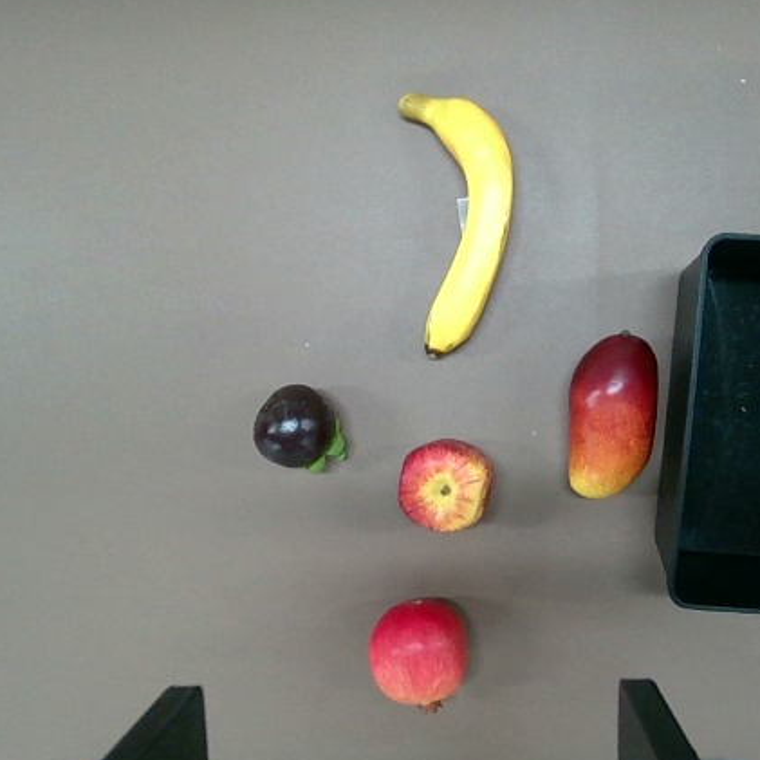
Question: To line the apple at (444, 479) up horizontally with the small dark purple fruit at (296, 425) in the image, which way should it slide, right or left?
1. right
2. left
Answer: 2

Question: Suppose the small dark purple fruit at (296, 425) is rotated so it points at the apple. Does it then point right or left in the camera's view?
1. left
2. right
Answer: 2

